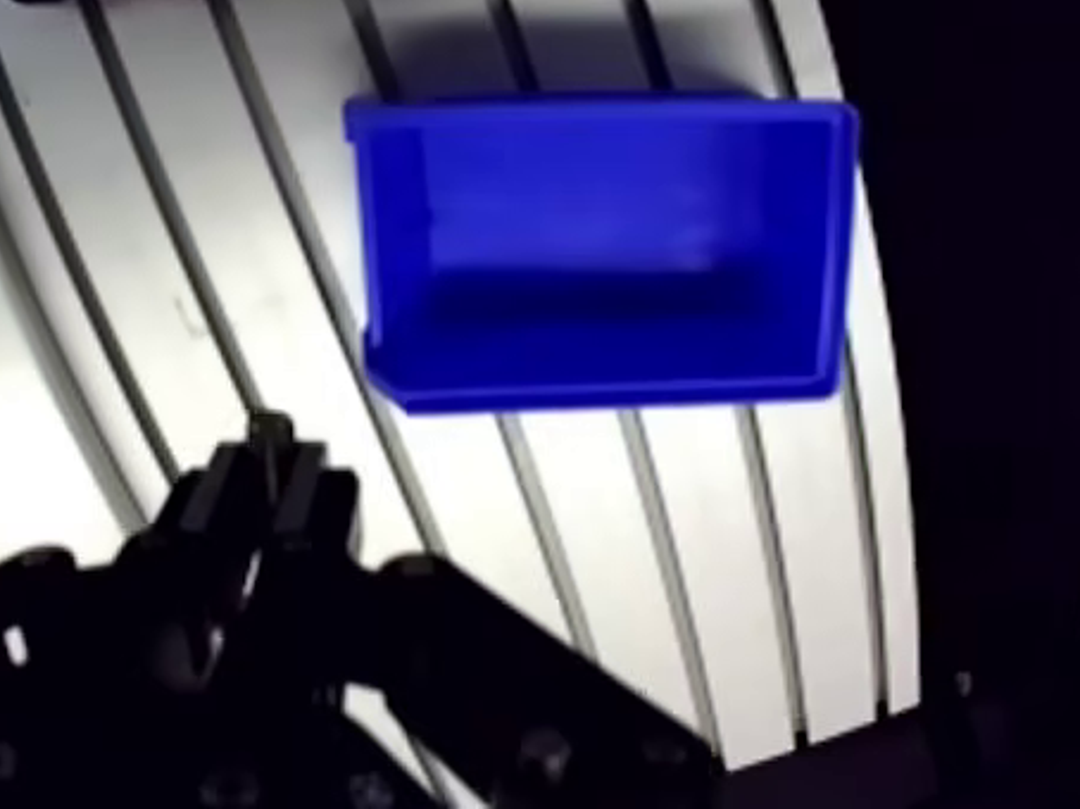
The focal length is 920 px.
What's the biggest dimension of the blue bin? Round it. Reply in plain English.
Best guess, 17 cm.
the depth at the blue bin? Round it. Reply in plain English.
It's roughly 35 cm from the lens.
